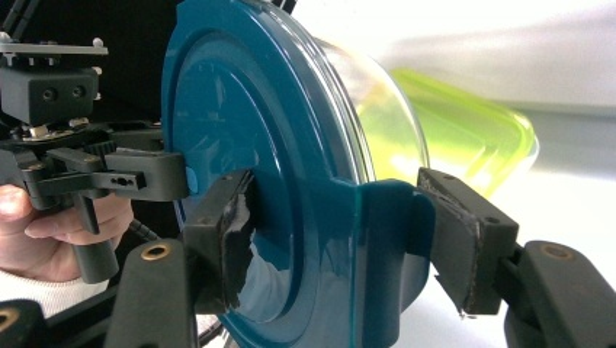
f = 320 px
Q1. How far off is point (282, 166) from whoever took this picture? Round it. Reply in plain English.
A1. Point (282, 166) is at a depth of 8 centimetres.

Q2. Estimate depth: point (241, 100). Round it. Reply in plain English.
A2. From where the picture was taken, point (241, 100) is about 9 centimetres away.

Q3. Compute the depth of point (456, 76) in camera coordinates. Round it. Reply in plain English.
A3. Point (456, 76) is at a depth of 29 centimetres.

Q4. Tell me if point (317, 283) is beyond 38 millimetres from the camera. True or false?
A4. true

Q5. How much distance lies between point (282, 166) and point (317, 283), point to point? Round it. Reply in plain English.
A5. Going straight from point (282, 166) to point (317, 283) covers 3 centimetres.

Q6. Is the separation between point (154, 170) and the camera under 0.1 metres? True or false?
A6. false

